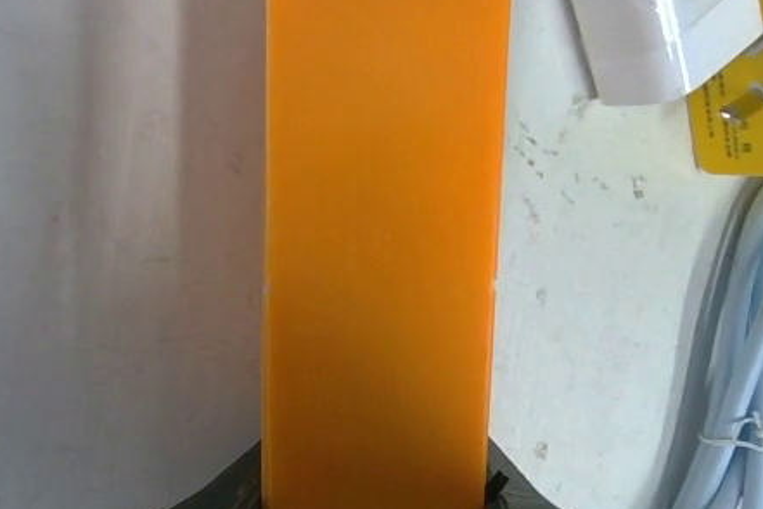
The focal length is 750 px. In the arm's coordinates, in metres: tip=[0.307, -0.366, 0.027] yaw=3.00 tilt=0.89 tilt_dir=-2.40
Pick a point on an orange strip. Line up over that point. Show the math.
Orange strip: at (388, 7)
Spot straight below the gripper: (341, 428)
Error right in the image: about -0.023 m (measured parallel to the ground, though from here the point appears right of the landing spot)
Error up in the image: about 0.072 m
Image right, in the arm's axes = (cos(yaw), sin(yaw)) = (cos(3.00), sin(3.00)) = (-0.990, 0.141)
Image up, in the arm's axes = (-sin(yaw), cos(yaw)) = (-0.141, -0.990)
Move = error right * image right + error up * image up = -0.023 * (-0.990, 0.141) + 0.072 * (-0.141, -0.990) = (0.013, -0.075) m
New position = tip + move = (0.307, -0.366) + (0.013, -0.075) = (0.320, -0.441) m
Length of the move = sqrt(0.013^2 + (-0.075)^2) = 0.076 m
Lined up already (within 0.02 m)? 0.076 >= 0.02, so no
